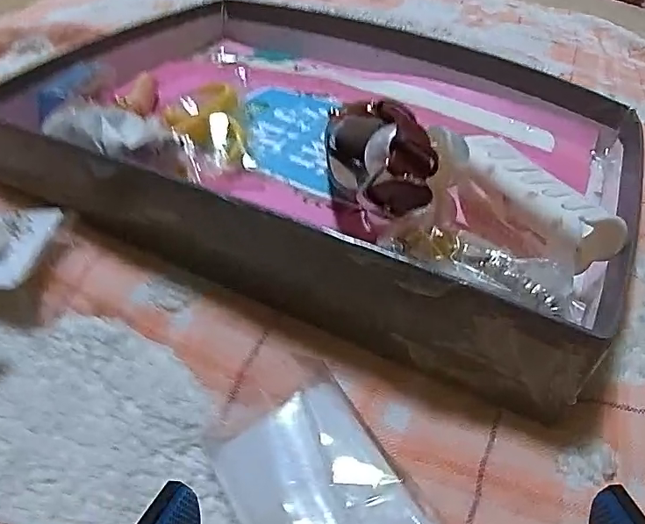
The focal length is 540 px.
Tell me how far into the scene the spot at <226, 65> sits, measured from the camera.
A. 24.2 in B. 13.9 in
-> B.
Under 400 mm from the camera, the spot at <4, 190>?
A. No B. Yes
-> B.
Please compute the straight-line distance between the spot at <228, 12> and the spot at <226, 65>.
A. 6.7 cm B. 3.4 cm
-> A.
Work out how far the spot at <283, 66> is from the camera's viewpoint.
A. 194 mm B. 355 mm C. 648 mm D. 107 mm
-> B.
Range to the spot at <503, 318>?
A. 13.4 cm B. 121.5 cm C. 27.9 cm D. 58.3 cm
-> A.
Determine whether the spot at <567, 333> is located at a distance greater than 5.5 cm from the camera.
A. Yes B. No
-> A.
